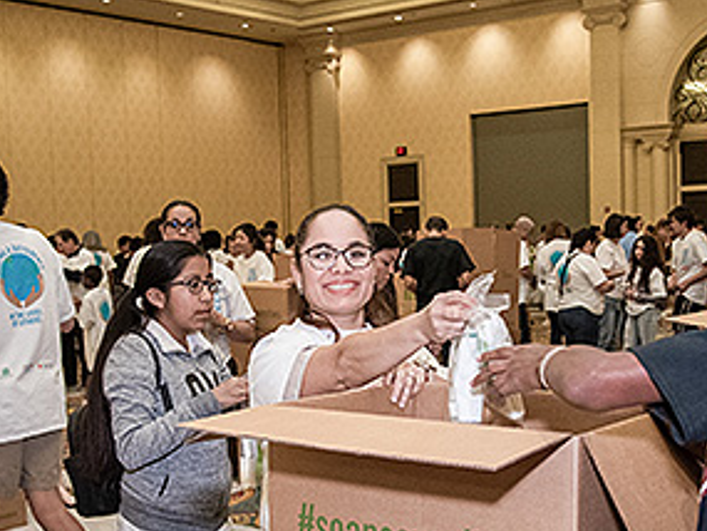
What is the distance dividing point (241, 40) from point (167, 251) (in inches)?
634

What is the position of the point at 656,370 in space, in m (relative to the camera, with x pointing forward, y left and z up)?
(1.27, -0.35, -0.12)

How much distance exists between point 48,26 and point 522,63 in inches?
263

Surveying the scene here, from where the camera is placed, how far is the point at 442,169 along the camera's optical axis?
17.2 m

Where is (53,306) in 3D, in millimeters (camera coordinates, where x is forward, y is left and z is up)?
(4222, 1123, -157)

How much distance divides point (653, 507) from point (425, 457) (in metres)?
0.36

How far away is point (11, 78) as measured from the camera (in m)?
15.4

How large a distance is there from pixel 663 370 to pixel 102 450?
1798 millimetres

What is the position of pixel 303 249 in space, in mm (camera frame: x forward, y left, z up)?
(2264, 99, 31)

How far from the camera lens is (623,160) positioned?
48.9 ft

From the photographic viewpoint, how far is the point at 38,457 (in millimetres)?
4111

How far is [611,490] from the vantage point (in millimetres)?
1351

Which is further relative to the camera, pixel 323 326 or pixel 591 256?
pixel 591 256

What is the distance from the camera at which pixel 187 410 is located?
2658mm

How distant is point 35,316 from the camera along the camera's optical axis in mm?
4143

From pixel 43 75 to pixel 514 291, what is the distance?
8045 millimetres

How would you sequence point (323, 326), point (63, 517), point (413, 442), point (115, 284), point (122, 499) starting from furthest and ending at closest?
point (115, 284), point (63, 517), point (122, 499), point (323, 326), point (413, 442)

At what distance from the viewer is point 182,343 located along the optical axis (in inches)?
111

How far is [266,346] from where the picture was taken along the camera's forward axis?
2187 mm

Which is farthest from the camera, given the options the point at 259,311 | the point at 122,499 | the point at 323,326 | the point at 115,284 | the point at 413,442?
the point at 115,284

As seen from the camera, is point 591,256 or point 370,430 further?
point 591,256

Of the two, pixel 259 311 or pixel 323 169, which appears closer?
pixel 259 311

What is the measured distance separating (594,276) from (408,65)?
8384mm
